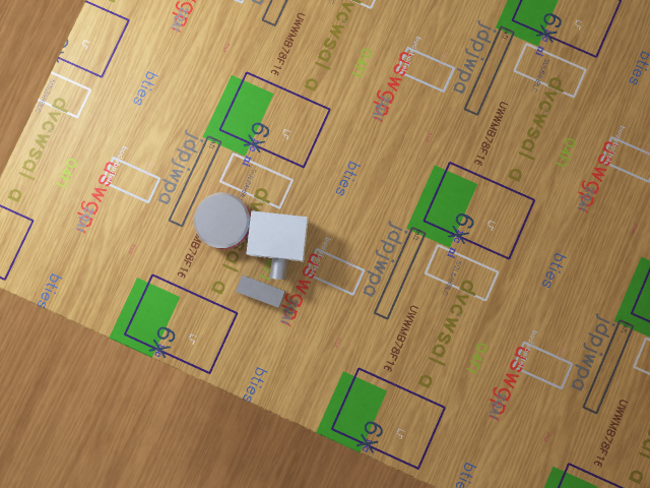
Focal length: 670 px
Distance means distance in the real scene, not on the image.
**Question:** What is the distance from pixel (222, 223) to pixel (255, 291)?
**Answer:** about 4.5 inches

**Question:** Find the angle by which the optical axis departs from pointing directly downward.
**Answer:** about 4°

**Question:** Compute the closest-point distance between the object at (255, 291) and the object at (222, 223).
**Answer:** about 1.8 inches

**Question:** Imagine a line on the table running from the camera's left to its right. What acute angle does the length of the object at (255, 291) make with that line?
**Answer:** about 20°

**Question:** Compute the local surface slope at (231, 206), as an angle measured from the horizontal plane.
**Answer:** about 0°

